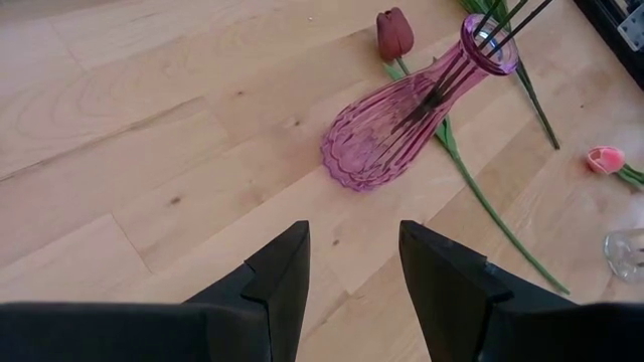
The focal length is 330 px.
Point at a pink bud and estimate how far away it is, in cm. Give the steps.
Pixel: (606, 159)
Opposite edges: (605, 146), (605, 173)
Size in the image = 173 - 146 = 27 px
Actual size ~ 3.4 cm
Distance = focal length * actual size / size in the image = 330 * 3.4 / 27 = 41.6 cm
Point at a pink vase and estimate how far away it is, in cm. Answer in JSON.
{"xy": [404, 120], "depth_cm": 21.0}
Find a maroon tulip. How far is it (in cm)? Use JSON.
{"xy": [395, 32], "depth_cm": 32.2}
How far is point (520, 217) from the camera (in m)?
0.344
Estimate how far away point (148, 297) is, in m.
0.199
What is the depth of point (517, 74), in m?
0.430
